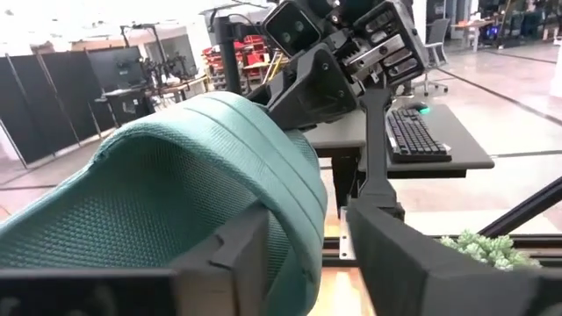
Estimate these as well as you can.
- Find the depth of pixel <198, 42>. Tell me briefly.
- About 5.05 m.
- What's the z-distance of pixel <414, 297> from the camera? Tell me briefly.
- 0.06 m.
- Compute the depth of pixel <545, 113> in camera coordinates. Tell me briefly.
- The camera is 3.01 m from pixel <545, 113>.
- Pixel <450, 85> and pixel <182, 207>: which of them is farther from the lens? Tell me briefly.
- Pixel <450, 85> is further away.
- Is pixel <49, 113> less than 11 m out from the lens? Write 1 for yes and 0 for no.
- 1
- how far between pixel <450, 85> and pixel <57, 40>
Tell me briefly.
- Around 6.27 m.
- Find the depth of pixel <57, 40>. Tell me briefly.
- Estimated at 4.41 m.
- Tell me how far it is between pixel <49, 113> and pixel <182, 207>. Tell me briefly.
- 5.68 m or so.
